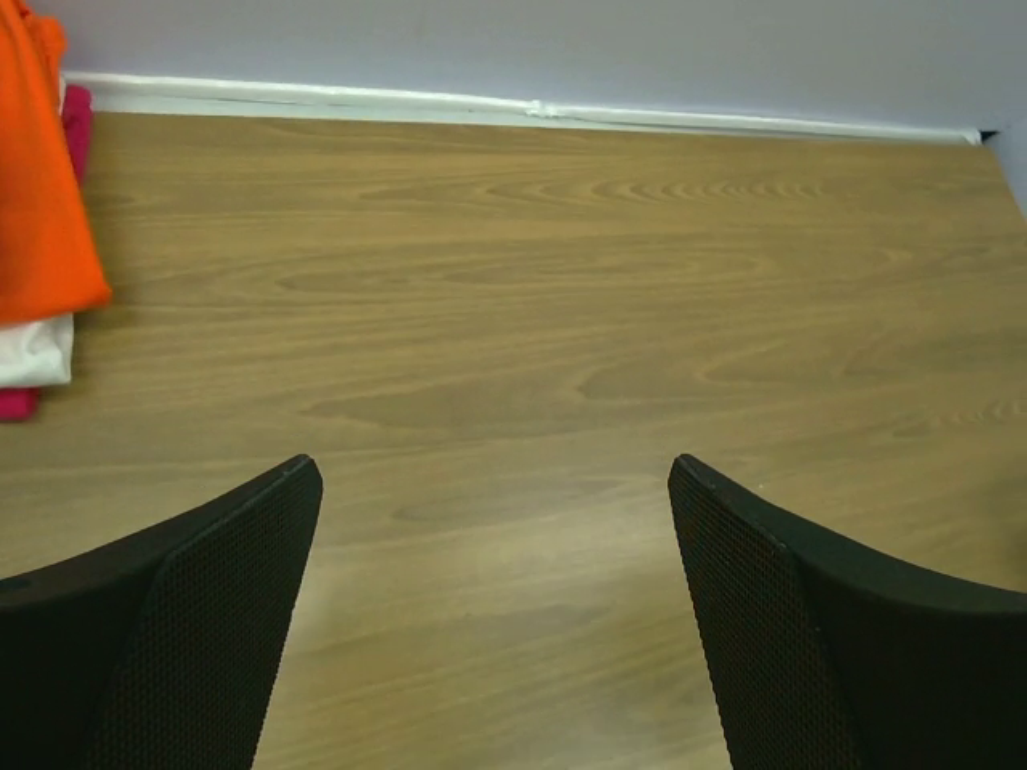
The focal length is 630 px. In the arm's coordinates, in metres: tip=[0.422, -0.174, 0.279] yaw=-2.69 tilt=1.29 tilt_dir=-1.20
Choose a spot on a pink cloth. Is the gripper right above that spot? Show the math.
Pink cloth: at (20, 401)
Spot straight below the gripper: (395, 585)
Gap right in the image ≈ -0.215 m
Gap up in the image ≈ 0.089 m
Image right, in the arm's axes = (cos(yaw), sin(yaw)) = (cos(-2.69), sin(-2.69)) = (-0.900, -0.436)
Image up, in the arm's axes = (-sin(yaw), cos(yaw)) = (0.436, -0.900)
Move = gap right × image right + gap up × image up = -0.215 × (-0.900, -0.436) + 0.089 × (0.436, -0.900) = (0.232, 0.014) m
New position = tip + move = (0.422, -0.174) + (0.232, 0.014) = (0.654, -0.160) m
Length of the move = √(0.232² + 0.014²) = 0.232 m
Lined up (within 0.02 m)? 0.232 ≥ 0.02, so no
